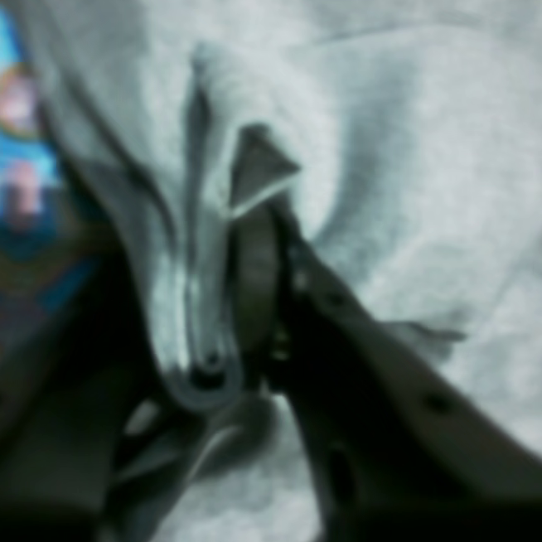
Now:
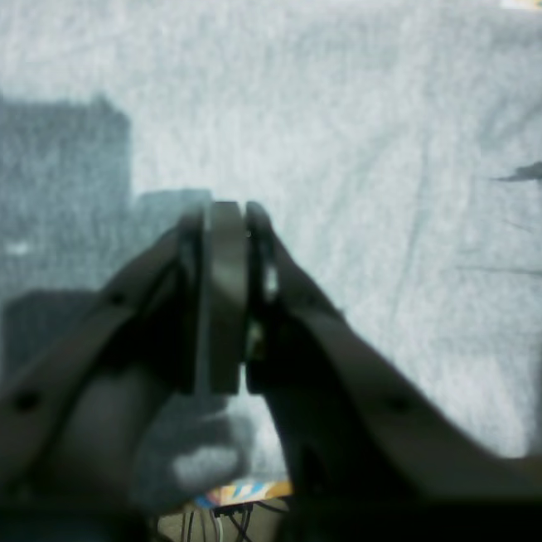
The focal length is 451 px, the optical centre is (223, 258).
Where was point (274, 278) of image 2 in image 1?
on the gripper
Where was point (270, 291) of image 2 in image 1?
on the gripper
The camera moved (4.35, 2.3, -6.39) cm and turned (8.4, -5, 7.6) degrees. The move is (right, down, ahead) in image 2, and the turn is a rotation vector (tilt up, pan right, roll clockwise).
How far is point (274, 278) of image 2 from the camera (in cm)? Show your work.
Match in image 1: it moves with the camera, so can't triangulate
Depth ≈ 9.3 cm
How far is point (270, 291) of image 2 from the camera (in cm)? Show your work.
Match in image 1: it moves with the camera, so can't triangulate
Depth ≈ 9.1 cm
